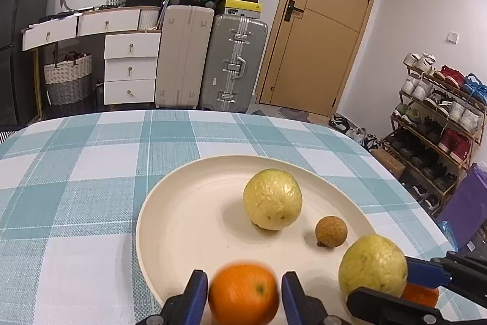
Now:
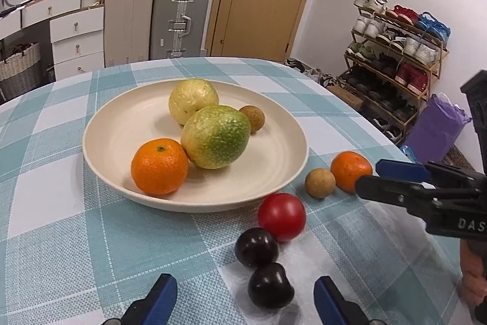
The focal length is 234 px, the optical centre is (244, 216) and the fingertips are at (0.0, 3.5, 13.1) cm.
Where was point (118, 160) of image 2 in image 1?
[177, 263]
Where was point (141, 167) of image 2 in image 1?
[230, 301]
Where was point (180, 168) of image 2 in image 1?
[267, 310]
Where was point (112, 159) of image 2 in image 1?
[169, 260]
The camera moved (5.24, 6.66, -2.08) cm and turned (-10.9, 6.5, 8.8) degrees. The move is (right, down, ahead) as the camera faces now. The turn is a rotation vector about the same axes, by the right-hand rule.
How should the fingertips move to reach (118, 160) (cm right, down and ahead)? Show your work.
In image 1: (177, 263)
Lens distortion: too large to triangulate
Estimated depth ≈ 19.5 cm
Right of the camera ≈ -12.0 cm
Down from the camera ≈ -5.3 cm
Offset = (right, down, depth) - fingertips = (-12.0, -5.3, 19.5) - (0.0, 3.5, 13.1) = (-12.0, -8.8, 6.4) cm
Would closing now pinch that exact spot? no
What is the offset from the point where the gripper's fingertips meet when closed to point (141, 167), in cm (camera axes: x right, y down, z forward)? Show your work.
In image 1: (230, 301)
Lens distortion: too large to triangulate
Estimated depth ≈ 15.8 cm
Right of the camera ≈ -7.6 cm
Down from the camera ≈ -3.6 cm
Offset = (right, down, depth) - fingertips = (-7.6, -3.6, 15.8) - (0.0, 3.5, 13.1) = (-7.6, -7.1, 2.7) cm
Would closing now pinch that exact spot? no
